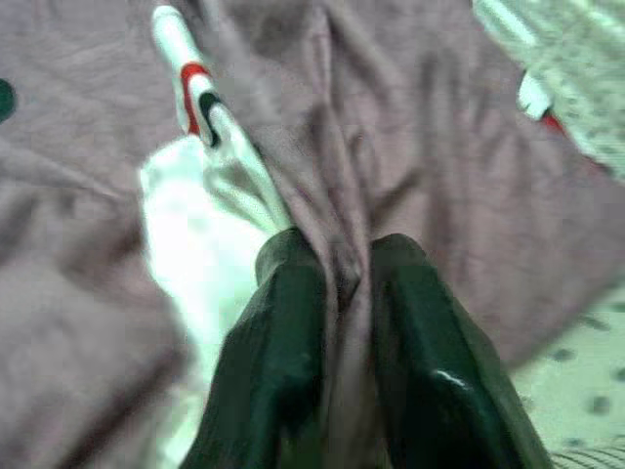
### Tell me the distance from the viewpoint to the spot at [508, 69]. Use meters. Just the number.
0.270

### Tell me the distance from the viewpoint to the spot at [69, 145]. Use meters. Just the number.
0.215

### Tell me the distance from the viewpoint to the spot at [92, 160]. Use meters. Just the number.
0.206

